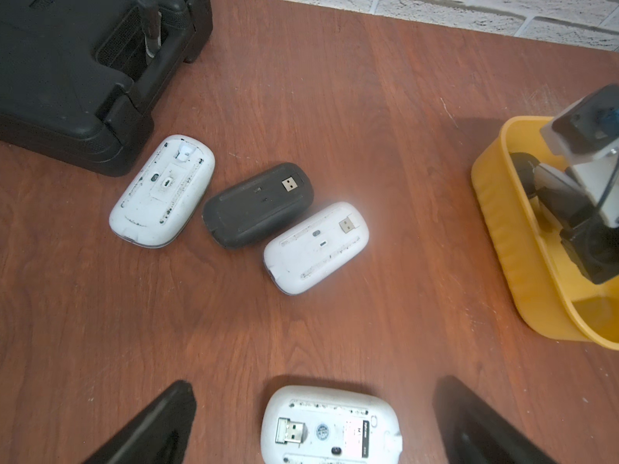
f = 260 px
farthest of the spot at pixel (533, 285) and the spot at pixel (445, 128): the spot at pixel (445, 128)
viewer distance to the spot at pixel (577, 91): 457 mm
depth separation the spot at pixel (43, 17) to the spot at pixel (269, 26): 143 mm
depth reading for the spot at pixel (153, 137): 286 mm
the spot at pixel (485, 20) camera range: 486 mm
